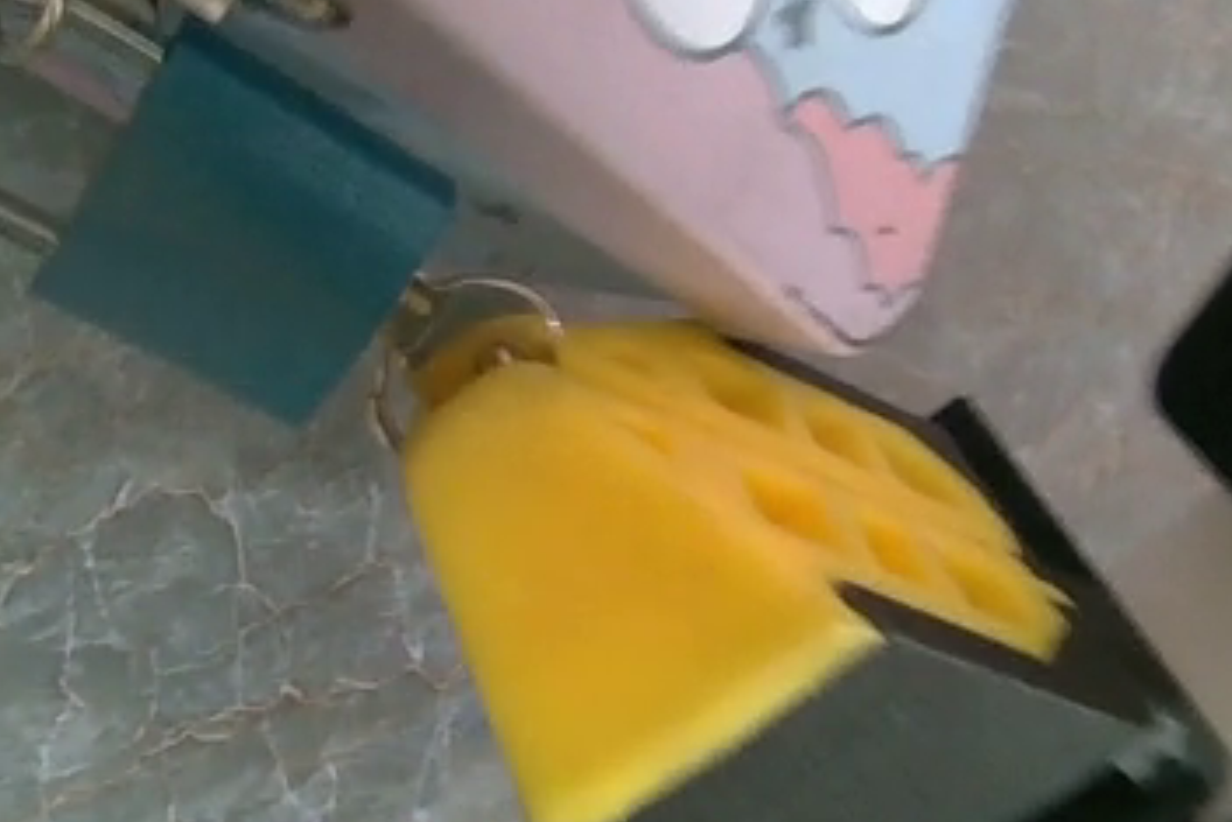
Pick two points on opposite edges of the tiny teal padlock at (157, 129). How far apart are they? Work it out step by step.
Real size ~ 2.4 cm
Endpoints: (50, 300), (216, 36)
Size in pixels = sqrt((216 - 50)**2 + (300 - 36)**2) = 312 px
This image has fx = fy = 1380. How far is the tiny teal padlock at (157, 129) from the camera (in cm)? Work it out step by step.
Distance = focal length * real size / size in pixels = 1380 * 2.4 / 312 = 10.6 cm
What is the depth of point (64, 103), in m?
0.156
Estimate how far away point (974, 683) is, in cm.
11.7
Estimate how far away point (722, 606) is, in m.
0.112
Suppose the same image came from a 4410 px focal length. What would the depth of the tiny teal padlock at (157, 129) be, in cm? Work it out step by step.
Distance = focal length * real size / size in pixels = 4410 * 2.4 / 312 = 33.9 cm
